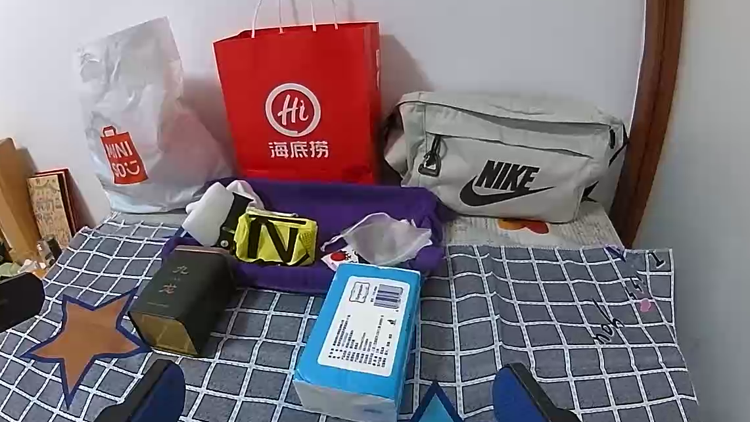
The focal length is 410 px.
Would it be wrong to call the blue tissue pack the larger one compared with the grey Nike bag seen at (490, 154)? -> Yes.
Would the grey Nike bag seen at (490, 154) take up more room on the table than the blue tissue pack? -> Yes.
